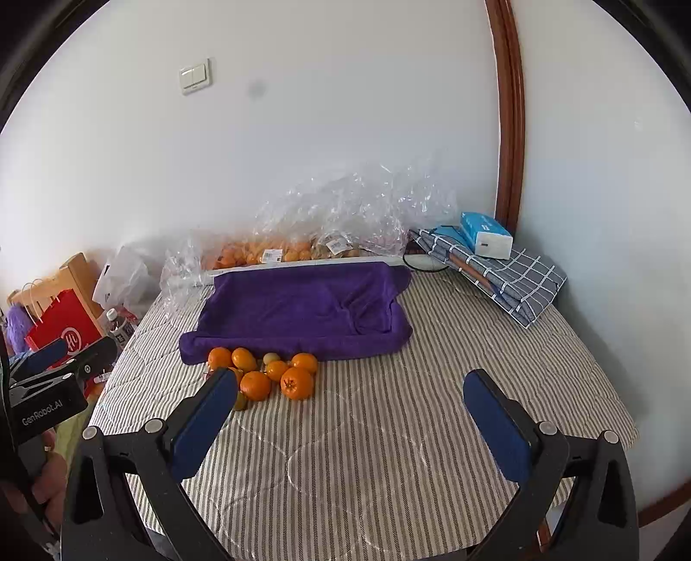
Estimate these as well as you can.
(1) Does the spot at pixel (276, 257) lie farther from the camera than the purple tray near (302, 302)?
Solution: yes
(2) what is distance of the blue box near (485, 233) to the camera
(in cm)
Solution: about 49.3 cm
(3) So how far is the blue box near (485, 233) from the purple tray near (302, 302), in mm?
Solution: about 395 mm
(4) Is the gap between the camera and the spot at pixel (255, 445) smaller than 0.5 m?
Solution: yes
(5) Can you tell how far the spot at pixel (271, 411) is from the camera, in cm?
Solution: about 31.4 cm
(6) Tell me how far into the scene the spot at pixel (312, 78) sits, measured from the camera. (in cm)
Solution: about 46.9 cm
